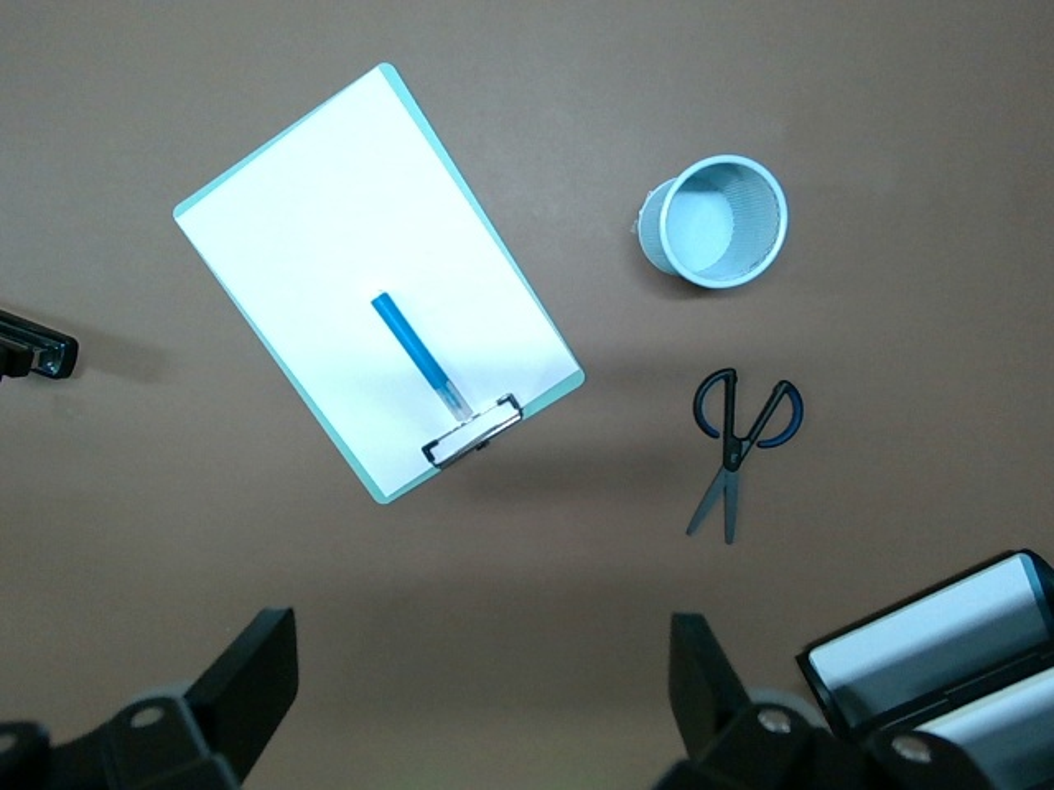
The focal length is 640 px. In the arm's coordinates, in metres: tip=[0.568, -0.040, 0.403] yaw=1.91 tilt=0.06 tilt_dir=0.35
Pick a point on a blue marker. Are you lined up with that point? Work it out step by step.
Blue marker: pixel (386, 308)
Spot straight below the gripper: (514, 387)
Offset right in the image ≈ -0.105 m
Offset up in the image ≈ 0.071 m
Image right, in the arm's axes = (cos(yaw), sin(yaw)) = (cos(1.91), sin(1.91)) = (-0.333, 0.943)
Image up, in the arm's axes = (-sin(yaw), cos(yaw)) = (-0.943, -0.333)
Move = offset right × image right + offset up × image up = -0.105 × (-0.333, 0.943) + 0.071 × (-0.943, -0.333) = (-0.032, -0.123) m
Goal = tip + move = (0.568, -0.040) + (-0.032, -0.123) = (0.536, -0.163) m
Length of the move = √((-0.032)² + (-0.123)²) = 0.127 m
Lined up (within 0.02 m)? 0.127 ≥ 0.02, so no
